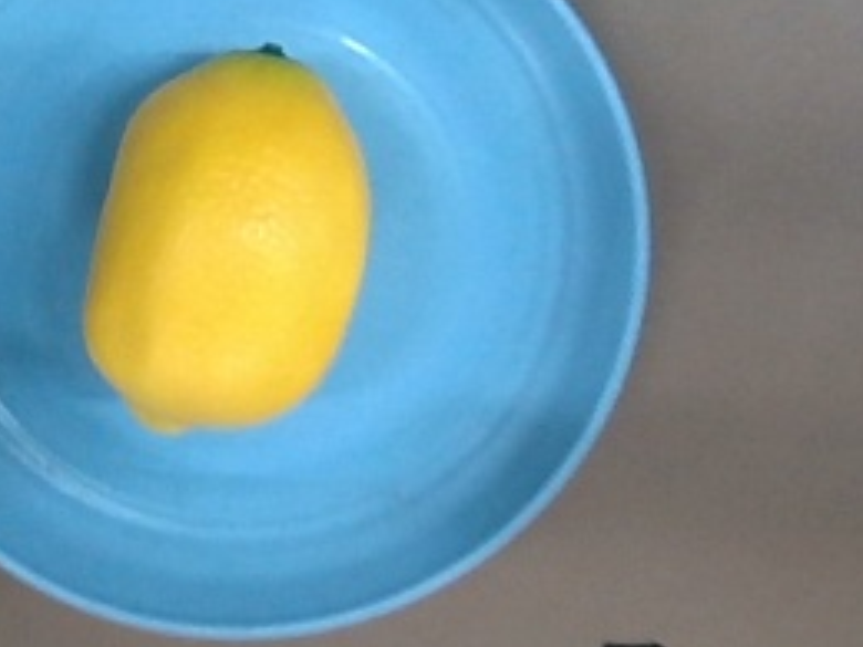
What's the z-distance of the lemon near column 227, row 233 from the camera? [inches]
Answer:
The camera is 10.8 inches from the lemon near column 227, row 233.
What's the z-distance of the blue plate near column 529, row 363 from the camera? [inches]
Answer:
The camera is 13.2 inches from the blue plate near column 529, row 363.
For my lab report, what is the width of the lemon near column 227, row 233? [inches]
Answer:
My estimate is 2.3 inches.
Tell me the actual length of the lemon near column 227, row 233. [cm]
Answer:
8.7 centimeters.
